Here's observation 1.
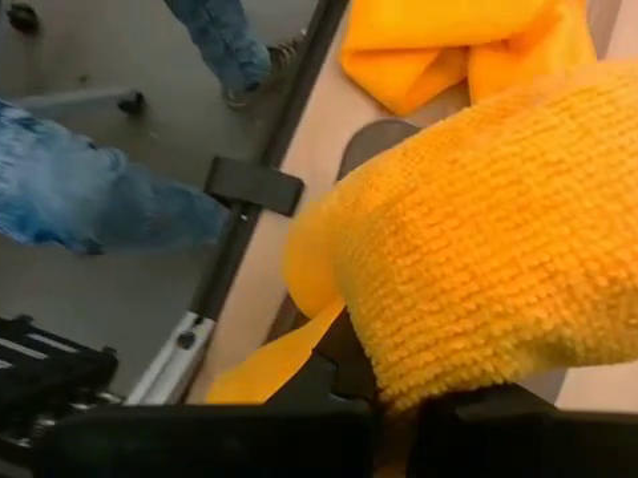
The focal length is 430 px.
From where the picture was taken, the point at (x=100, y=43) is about 43 inches away.
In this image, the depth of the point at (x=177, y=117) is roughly 42 inches.
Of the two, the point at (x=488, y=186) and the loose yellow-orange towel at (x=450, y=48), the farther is the loose yellow-orange towel at (x=450, y=48).
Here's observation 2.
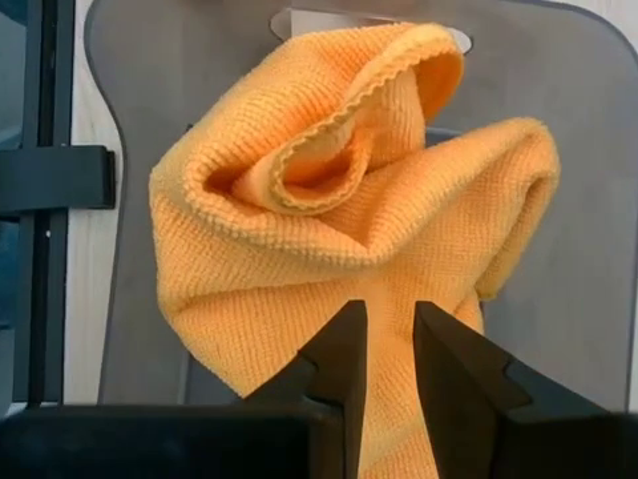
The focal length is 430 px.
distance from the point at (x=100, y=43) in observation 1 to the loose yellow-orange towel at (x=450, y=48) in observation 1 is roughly 43 inches
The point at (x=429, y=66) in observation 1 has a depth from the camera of 11 inches.
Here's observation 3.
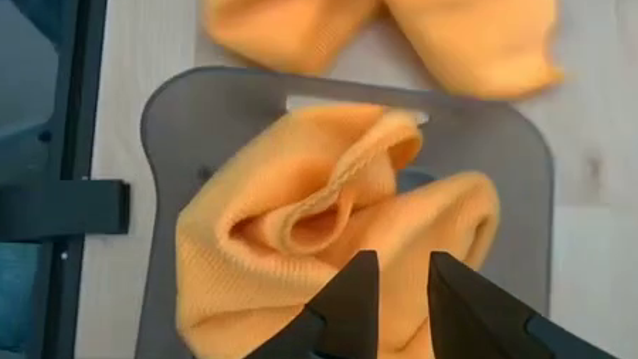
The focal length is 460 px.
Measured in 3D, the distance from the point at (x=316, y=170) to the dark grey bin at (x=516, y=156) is 5 inches.
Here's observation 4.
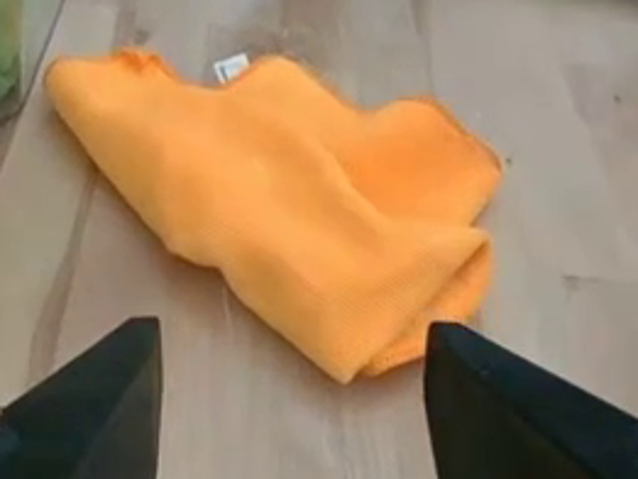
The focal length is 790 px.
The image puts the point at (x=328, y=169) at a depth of 14 inches.
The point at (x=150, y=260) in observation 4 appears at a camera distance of 14 inches.
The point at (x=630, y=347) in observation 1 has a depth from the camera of 3 inches.
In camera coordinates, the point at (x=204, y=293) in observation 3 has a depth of 6 inches.
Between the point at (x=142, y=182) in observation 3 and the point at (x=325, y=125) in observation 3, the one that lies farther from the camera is the point at (x=142, y=182) in observation 3.
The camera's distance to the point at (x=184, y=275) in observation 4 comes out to 14 inches.
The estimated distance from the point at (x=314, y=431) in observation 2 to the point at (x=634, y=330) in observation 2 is 8 inches.
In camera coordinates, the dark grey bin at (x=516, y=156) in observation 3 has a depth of 9 inches.
